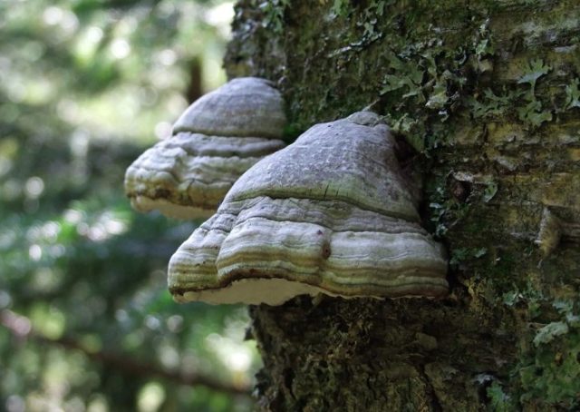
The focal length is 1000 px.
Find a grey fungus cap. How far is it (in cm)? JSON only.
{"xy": [315, 226], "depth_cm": 54.6}
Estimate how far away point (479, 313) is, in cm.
57.8
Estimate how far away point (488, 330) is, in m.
0.576
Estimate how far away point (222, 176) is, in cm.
68.2
